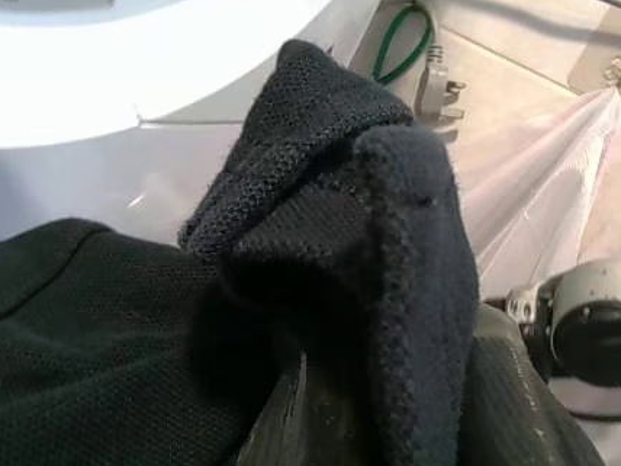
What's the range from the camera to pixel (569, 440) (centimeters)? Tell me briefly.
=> The depth is 6.1 cm.
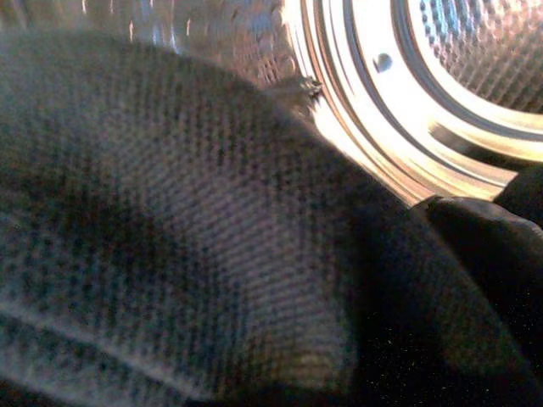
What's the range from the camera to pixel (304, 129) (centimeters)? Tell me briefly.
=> The depth is 5.9 cm.
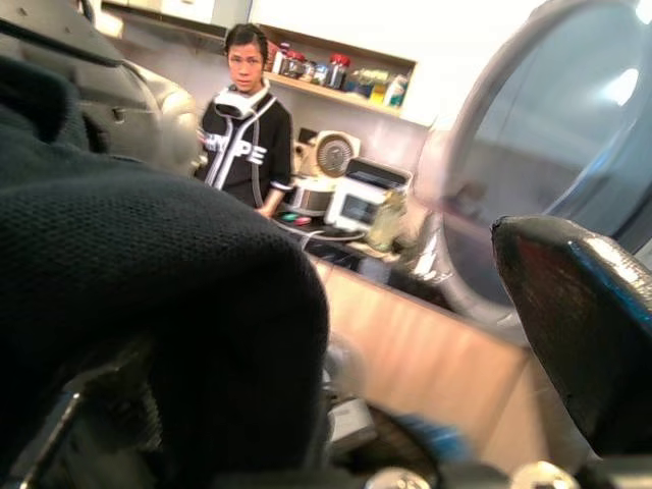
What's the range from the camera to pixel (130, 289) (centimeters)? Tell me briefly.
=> The depth is 6.8 cm.
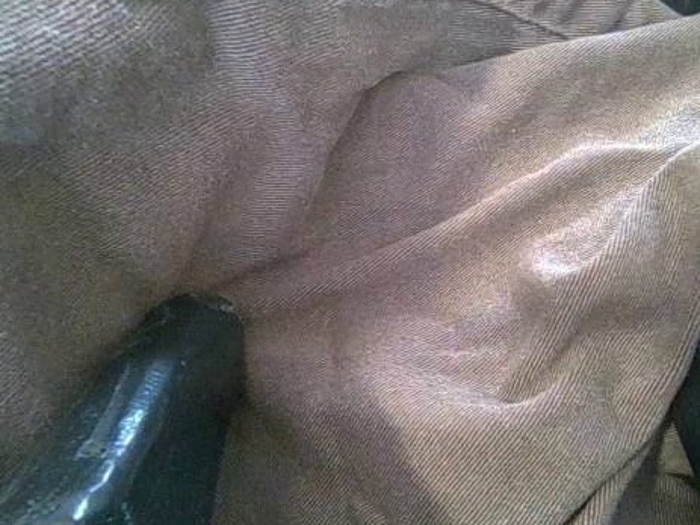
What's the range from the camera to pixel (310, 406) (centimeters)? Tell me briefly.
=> The depth is 9.2 cm.
